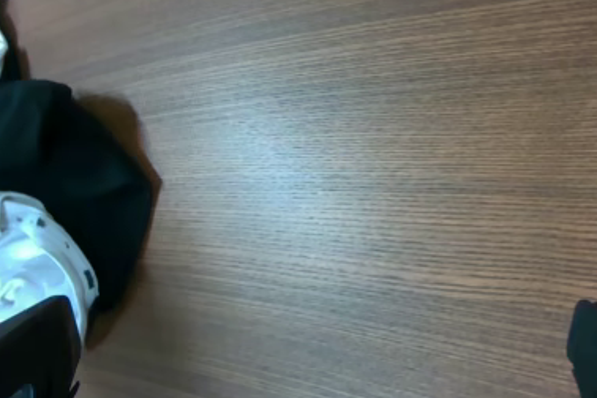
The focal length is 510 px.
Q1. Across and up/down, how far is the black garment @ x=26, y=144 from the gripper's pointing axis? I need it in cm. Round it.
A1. Left: 23 cm and down: 9 cm.

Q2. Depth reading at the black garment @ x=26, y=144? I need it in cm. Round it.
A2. Approximately 38 cm.

